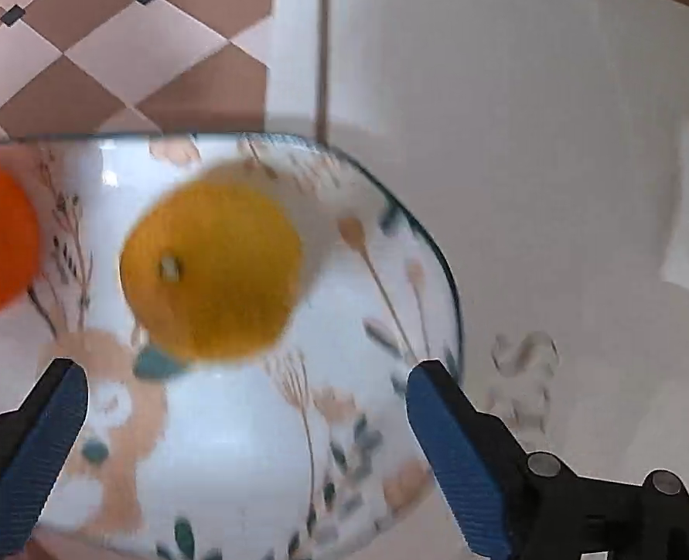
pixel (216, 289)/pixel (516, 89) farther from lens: pixel (516, 89)
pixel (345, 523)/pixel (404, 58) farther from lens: pixel (404, 58)
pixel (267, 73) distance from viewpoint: 7.2 in
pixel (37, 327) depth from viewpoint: 6.8 in
